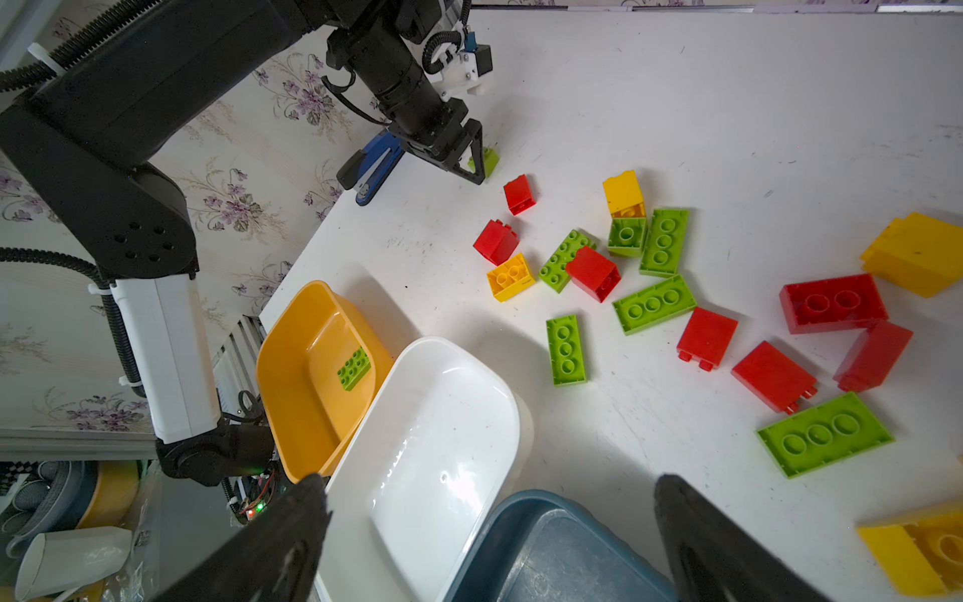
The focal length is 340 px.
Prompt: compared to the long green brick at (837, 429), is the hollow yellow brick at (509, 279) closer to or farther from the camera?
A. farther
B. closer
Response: A.

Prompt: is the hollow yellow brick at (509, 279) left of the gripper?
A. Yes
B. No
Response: B.

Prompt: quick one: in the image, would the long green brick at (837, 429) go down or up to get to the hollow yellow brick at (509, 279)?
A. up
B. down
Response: A.

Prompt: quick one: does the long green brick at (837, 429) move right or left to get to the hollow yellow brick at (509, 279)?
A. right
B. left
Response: B.

